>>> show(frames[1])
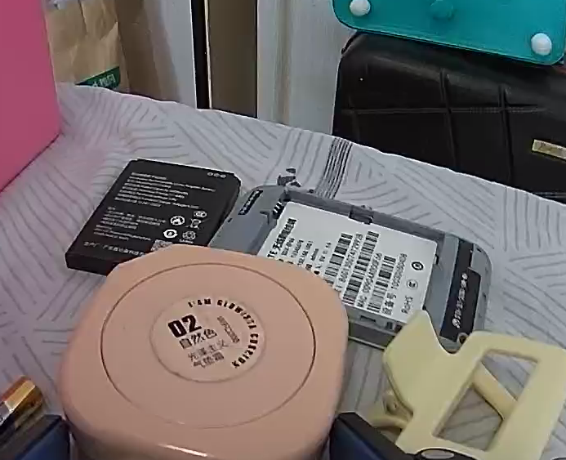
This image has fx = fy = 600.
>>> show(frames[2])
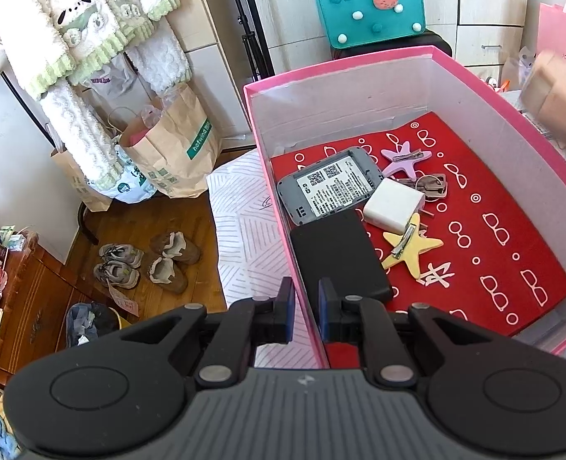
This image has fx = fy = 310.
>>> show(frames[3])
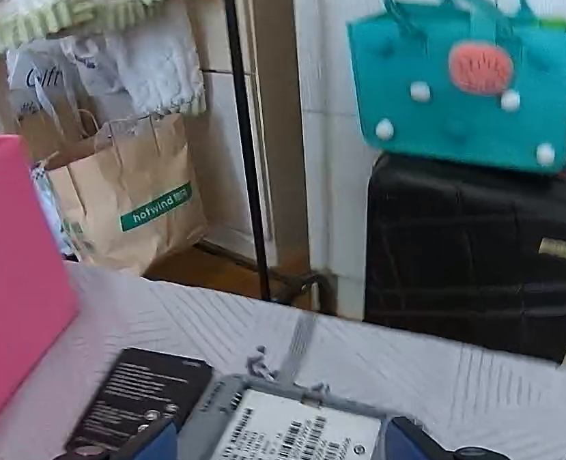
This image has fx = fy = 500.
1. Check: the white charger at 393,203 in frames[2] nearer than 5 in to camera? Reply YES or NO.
NO
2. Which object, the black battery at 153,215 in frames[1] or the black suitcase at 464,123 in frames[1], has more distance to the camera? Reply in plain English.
Looks like the black suitcase.
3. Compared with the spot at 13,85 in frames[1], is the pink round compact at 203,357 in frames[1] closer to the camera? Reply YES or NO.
YES
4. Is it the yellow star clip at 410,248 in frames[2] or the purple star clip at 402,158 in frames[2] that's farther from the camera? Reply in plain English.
The farther one is the purple star clip.
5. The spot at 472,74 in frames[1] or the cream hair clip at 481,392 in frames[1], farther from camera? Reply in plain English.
The more distant is the spot at 472,74 in frames[1].
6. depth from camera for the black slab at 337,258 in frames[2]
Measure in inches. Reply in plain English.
It's 9.5 in away.
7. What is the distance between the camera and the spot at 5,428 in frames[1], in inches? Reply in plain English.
6.2 in or so.
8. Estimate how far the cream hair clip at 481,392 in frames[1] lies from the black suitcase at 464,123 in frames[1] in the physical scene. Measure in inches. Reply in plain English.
Around 24.3 in.
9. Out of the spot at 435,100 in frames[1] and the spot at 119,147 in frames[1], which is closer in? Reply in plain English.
That would be the spot at 119,147 in frames[1].
